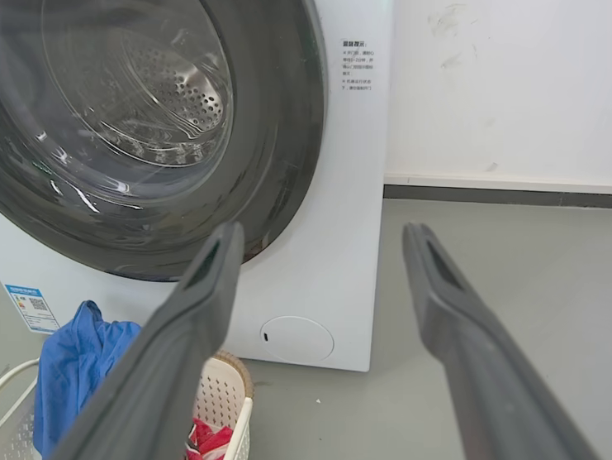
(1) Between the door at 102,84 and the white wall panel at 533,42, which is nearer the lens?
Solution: In this photo, of the white wall panel at 533,42 and the door at 102,84, the one closer to the camera is the door.
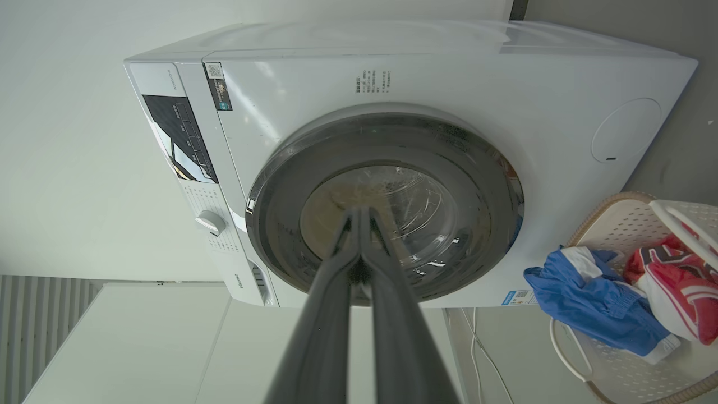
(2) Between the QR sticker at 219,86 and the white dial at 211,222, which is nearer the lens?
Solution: In this photo, of the white dial at 211,222 and the QR sticker at 219,86, the one closer to the camera is the QR sticker.
